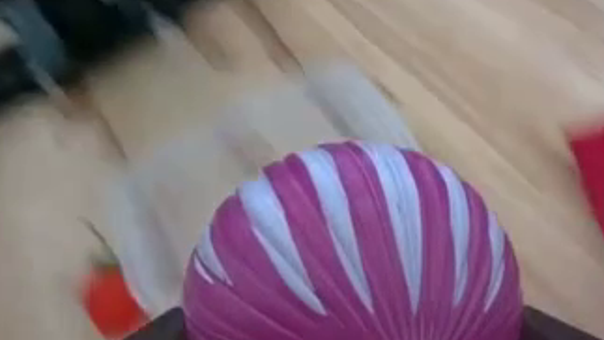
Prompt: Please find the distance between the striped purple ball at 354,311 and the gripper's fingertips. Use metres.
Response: 0.026 m

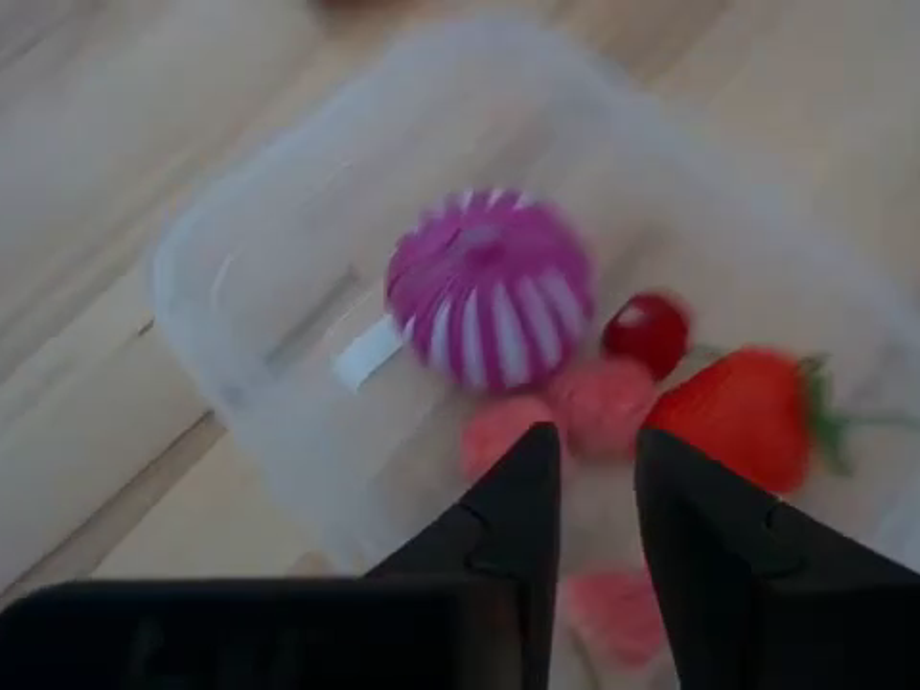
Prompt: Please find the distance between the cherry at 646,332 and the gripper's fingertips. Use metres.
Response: 0.063 m

